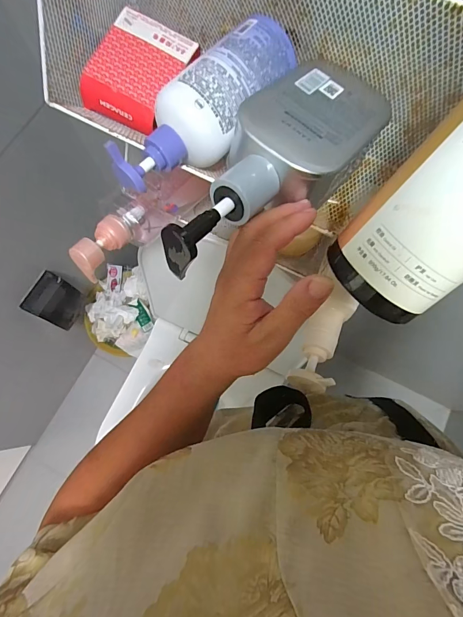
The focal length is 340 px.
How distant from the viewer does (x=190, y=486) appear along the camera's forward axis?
0.717ft

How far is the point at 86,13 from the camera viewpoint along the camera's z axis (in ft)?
0.987

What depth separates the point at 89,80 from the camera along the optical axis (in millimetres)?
322

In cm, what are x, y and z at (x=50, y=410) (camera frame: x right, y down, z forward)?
(-66.2, 37.2, 124.0)

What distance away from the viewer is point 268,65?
0.889ft

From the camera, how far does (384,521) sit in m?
0.182

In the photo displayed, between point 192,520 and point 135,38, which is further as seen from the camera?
point 135,38

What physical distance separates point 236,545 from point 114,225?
330 mm

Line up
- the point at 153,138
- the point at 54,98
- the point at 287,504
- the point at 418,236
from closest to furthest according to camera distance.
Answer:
the point at 418,236, the point at 287,504, the point at 153,138, the point at 54,98

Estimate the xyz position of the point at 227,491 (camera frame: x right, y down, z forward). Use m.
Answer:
(-0.002, 0.115, 0.214)

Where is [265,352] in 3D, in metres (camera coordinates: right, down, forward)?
(0.023, 0.030, 0.231)

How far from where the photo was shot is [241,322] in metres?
0.227

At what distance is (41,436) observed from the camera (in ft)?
4.158

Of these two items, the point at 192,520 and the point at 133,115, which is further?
the point at 133,115

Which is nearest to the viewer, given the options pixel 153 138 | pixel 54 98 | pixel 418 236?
pixel 418 236

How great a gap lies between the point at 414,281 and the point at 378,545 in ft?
0.456

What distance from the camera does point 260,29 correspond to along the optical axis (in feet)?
0.887

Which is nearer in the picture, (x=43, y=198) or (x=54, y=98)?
(x=54, y=98)

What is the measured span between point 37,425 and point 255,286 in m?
1.287

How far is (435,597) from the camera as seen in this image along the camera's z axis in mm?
146

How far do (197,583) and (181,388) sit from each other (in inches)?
4.77

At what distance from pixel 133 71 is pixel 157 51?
29 millimetres

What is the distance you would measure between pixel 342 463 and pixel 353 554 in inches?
2.24
